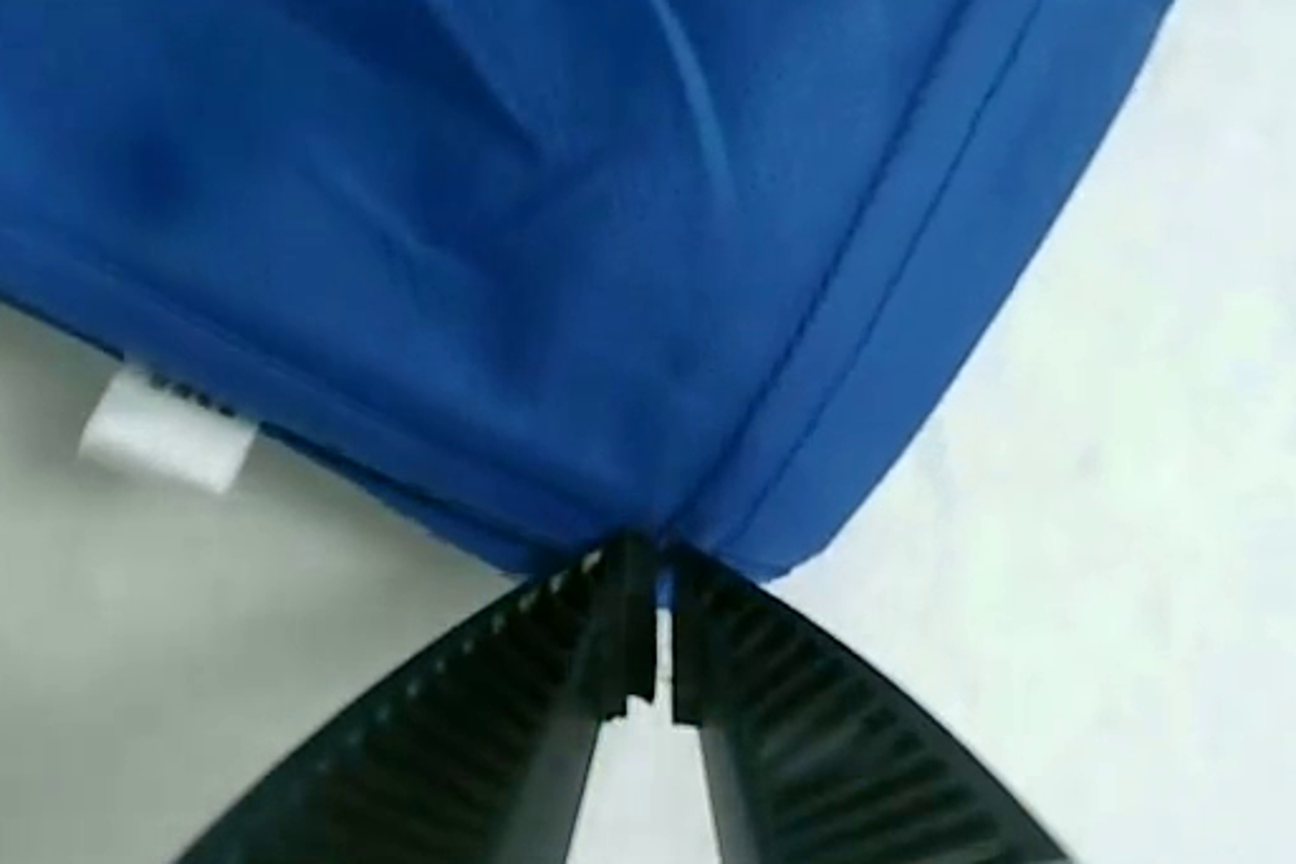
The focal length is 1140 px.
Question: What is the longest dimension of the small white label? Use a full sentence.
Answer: The longest side of the small white label is approximately 0.6 in.

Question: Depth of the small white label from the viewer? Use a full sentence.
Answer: The distance from the camera to the small white label is 4.8 in.

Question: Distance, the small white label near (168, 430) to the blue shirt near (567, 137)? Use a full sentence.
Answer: From the small white label to the blue shirt it is 2.1 in.

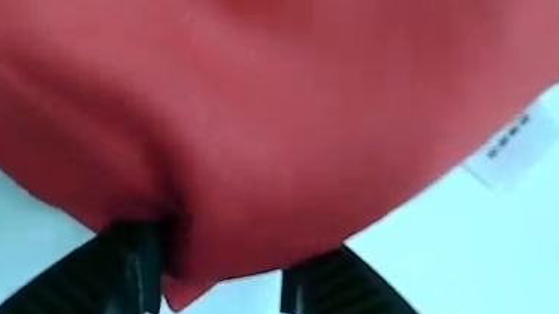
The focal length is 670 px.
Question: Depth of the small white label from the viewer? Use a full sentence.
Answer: The distance from the camera to the small white label is 5.1 in.

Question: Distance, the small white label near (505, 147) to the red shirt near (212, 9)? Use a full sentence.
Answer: From the small white label to the red shirt it is 2.5 in.

